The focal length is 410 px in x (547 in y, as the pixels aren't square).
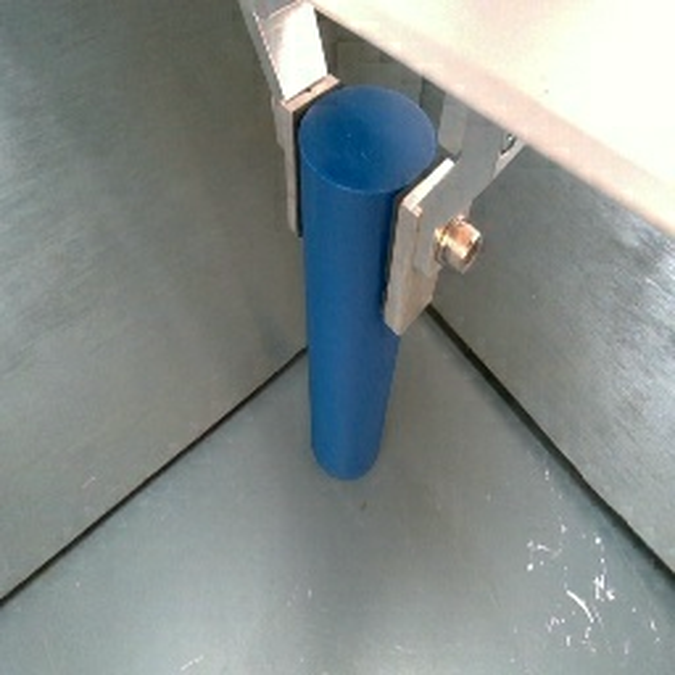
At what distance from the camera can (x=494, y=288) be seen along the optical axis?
0.252 m

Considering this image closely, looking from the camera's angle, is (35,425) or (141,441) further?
(141,441)

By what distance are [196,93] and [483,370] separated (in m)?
0.208

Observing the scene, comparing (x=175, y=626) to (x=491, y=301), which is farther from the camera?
(x=491, y=301)

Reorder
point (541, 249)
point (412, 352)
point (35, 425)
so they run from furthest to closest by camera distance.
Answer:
point (412, 352)
point (541, 249)
point (35, 425)

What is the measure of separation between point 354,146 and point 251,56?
132 mm

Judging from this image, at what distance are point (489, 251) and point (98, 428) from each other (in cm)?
23.3

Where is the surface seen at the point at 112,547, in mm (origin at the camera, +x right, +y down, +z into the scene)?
(-112, 80, 210)

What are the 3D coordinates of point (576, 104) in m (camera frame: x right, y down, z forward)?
(0.038, -0.027, 0.062)

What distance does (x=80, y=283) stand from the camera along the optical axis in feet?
0.644

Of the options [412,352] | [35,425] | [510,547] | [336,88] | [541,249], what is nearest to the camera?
[336,88]

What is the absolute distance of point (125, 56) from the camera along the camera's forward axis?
7.77 inches

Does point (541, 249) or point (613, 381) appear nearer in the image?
point (613, 381)

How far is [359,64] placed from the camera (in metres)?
0.256

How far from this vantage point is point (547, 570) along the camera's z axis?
21.0 centimetres

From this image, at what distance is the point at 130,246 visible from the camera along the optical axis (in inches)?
8.10

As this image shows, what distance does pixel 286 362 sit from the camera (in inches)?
9.97

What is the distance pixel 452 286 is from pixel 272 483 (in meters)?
0.145

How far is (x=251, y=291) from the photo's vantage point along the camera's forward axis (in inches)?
9.39

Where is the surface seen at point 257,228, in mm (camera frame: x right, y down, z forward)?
(-42, -48, 237)

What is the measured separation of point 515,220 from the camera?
0.816 feet

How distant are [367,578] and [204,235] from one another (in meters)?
0.159

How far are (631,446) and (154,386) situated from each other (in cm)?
24.9
